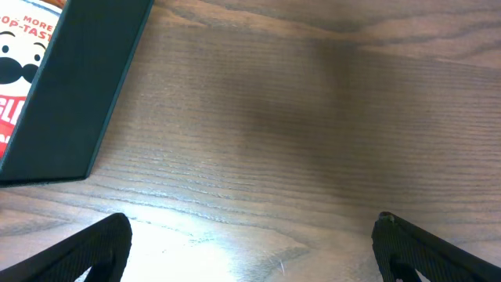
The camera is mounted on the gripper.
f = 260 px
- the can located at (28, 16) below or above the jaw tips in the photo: above
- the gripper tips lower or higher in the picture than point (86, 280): higher
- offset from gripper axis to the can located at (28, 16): left 5 inches, then up 3 inches
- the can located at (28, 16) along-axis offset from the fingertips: 4 inches
